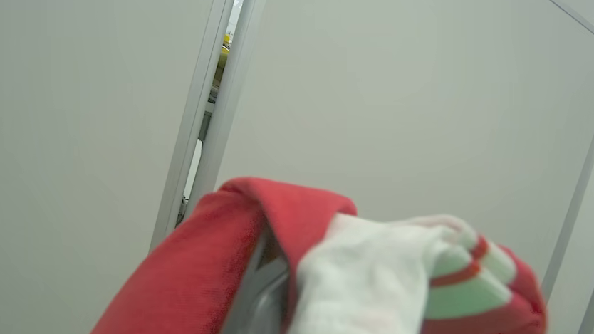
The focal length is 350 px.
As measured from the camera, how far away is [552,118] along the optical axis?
0.932m

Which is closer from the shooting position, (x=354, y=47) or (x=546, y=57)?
(x=354, y=47)

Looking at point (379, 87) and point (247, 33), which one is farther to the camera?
point (379, 87)

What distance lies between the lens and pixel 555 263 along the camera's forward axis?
1.053 meters

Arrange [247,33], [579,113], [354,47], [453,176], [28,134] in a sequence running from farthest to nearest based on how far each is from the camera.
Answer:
[579,113] → [453,176] → [354,47] → [247,33] → [28,134]

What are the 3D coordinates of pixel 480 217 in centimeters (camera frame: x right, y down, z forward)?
(47.3, 13.0, 88.5)

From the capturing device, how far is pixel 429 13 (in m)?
0.706

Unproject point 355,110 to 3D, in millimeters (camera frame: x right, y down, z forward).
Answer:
(114, -111, 692)

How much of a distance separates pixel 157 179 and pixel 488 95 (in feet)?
2.448

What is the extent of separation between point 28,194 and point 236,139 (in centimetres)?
31.8

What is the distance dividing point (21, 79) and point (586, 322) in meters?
1.425

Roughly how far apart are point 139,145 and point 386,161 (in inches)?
18.72

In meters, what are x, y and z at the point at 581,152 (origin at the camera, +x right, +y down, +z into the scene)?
(0.846, -0.046, 1.016)

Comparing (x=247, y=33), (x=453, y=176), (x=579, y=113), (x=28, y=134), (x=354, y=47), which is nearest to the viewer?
(x=28, y=134)

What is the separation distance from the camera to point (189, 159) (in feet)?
1.918

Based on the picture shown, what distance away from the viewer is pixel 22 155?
48.3cm

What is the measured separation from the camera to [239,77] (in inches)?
23.13

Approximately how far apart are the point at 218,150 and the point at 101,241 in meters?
0.234

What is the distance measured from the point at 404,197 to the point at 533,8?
0.541 m

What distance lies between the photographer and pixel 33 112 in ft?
1.585

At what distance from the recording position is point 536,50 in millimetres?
857

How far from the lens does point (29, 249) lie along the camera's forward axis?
0.497 metres
